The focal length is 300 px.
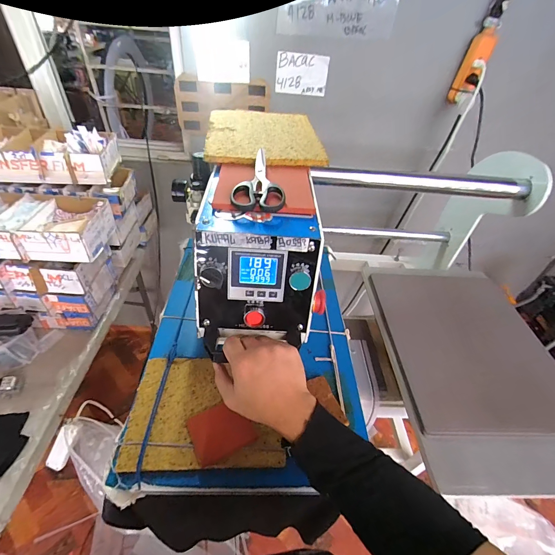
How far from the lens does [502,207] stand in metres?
0.828

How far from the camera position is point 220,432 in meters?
0.478

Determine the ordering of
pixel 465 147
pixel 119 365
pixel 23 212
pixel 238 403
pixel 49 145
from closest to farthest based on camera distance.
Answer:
pixel 238 403 → pixel 23 212 → pixel 49 145 → pixel 465 147 → pixel 119 365

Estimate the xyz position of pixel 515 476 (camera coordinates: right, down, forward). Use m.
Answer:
(0.446, 0.374, 0.562)

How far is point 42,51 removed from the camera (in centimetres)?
90.7

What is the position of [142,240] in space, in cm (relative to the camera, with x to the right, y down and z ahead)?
(-47.7, -13.2, 105.6)

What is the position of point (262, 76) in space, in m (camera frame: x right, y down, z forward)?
(-0.047, -0.611, 0.911)

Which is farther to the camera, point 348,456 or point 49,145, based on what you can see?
point 49,145

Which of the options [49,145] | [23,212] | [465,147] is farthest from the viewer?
[465,147]

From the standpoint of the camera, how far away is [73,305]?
29.72 inches

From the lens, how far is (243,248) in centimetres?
35.9

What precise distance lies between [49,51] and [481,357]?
1640 millimetres

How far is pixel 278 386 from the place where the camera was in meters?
0.345

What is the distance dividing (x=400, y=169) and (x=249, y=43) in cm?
65.6

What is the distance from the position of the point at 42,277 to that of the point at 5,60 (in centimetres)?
152.9

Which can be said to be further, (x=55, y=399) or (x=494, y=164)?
(x=494, y=164)

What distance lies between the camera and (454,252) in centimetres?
102.5

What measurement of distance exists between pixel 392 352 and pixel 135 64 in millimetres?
1629

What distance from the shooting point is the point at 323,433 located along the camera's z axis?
0.359 metres

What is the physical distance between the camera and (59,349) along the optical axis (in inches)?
30.24

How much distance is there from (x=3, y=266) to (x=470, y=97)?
130.3 cm

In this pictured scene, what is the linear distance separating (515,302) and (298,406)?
1.402 meters
